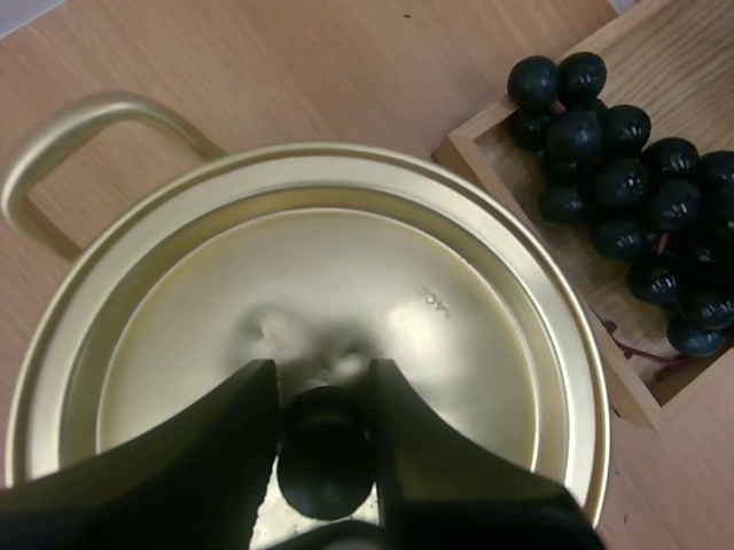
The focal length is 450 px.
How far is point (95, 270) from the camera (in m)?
0.12
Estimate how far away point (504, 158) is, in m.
0.21
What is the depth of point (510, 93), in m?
0.18
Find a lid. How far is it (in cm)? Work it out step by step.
Position in the image: (317, 258)
Opposite edges: (51, 305), (592, 341)
Apparent size = √((592 − 51)² + (341 − 305)²) = 542 px
Physical size ≈ 15.8 cm
Depth = focal length × physical size / apparent size = 450 × 15.8 / 542 = 13.1 cm
